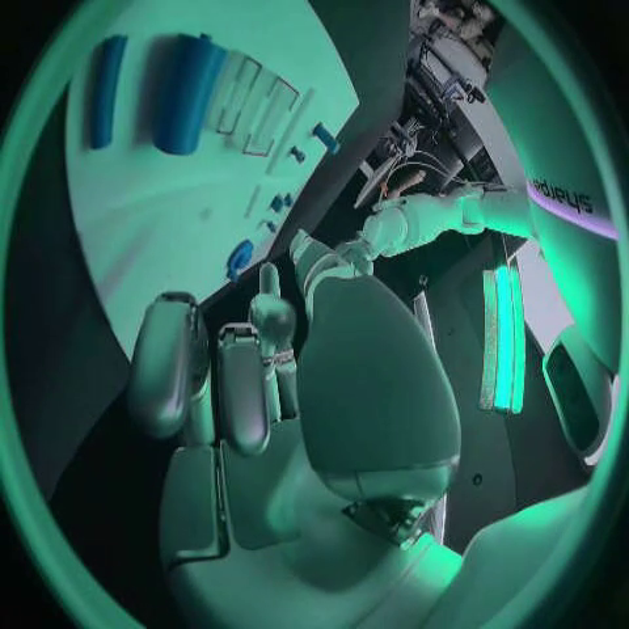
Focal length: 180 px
What's the depth to point (447,282)?

I'd estimate 245.9 cm.

From the camera, how far is point (239,176)?

Somewhere near 17.6 cm.

Quick one: depth of point (174,262)?

That's 17.7 cm.

what is distance between point (283,233) and point (294,195)

They're about 15.4 cm apart.

